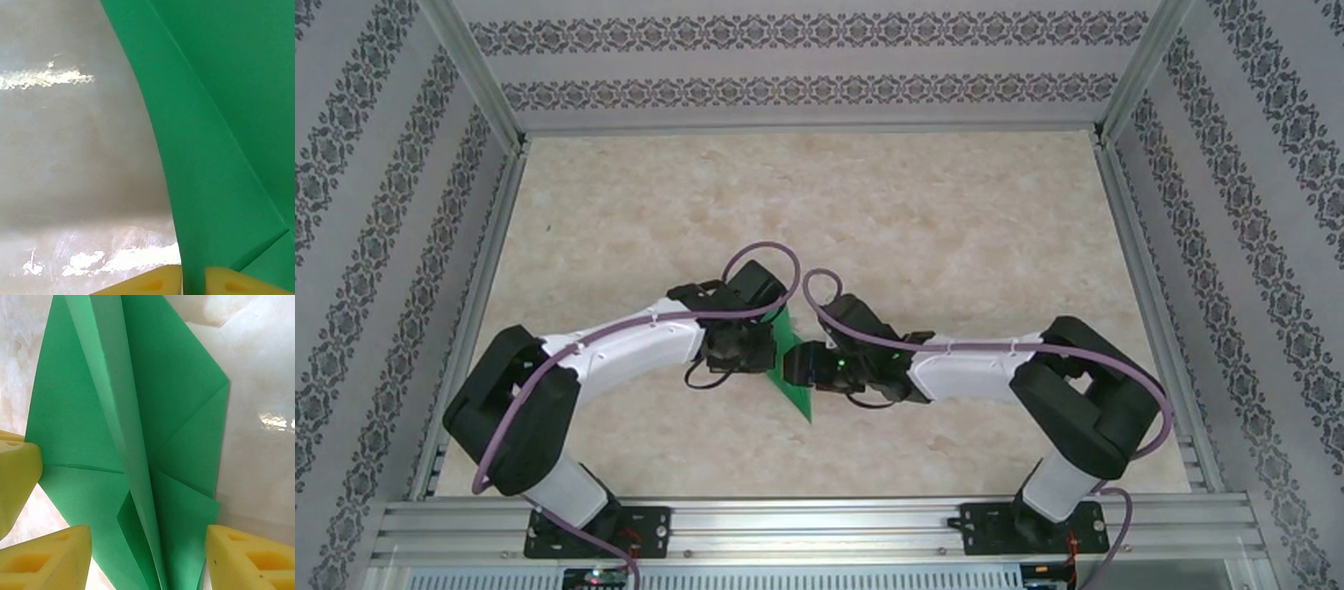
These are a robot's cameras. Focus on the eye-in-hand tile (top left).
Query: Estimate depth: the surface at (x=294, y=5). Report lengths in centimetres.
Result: It's roughly 9.6 centimeters from the lens.
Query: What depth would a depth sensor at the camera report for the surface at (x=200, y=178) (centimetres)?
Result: I'd estimate 11.3 centimeters.
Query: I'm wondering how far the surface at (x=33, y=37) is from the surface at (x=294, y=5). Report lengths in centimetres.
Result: Just about 7.2 centimeters.
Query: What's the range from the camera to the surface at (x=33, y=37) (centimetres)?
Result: Somewhere near 11.2 centimeters.
